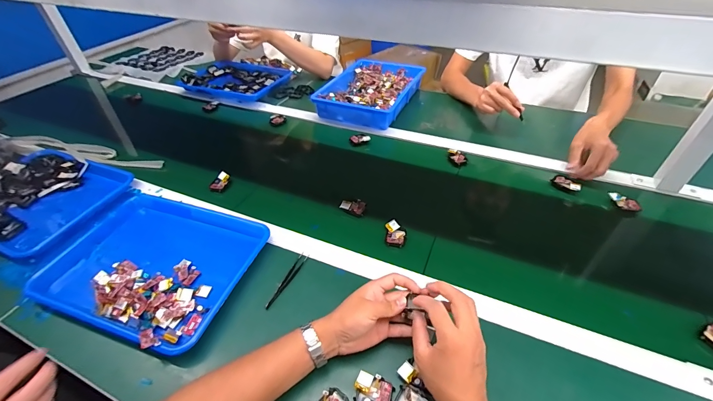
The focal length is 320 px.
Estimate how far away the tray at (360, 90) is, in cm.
102.7
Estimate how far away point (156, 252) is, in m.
0.560
